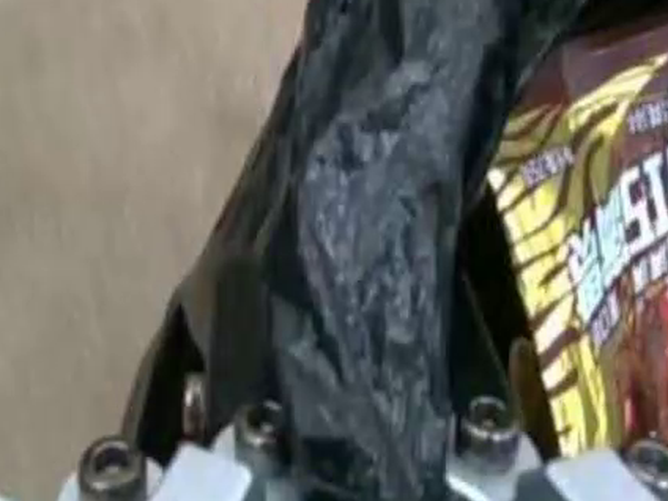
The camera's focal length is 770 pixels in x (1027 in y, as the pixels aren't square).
What is the depth value of the wrapper @ (657, 273)? Roughly 192 millimetres.
Give me the range from the camera to pixel (648, 211). Pixel (648, 211) sits about 191 millimetres away.
For this image, determine the depth of pixel (0, 82). 427 millimetres, roughly.
In terms of distance to the camera, which is greater: pixel (634, 65) or pixel (385, 361)? Pixel (634, 65) sits farther back.
Is pixel (575, 117) nearer the camera than pixel (282, 5), or is it the reverse? The nearer one is pixel (575, 117).
Estimate the distance from the camera to pixel (364, 320). It's about 96 millimetres away.
Please give distance of pixel (0, 82) from the wrapper @ (657, 273). My estimate is 365 millimetres.
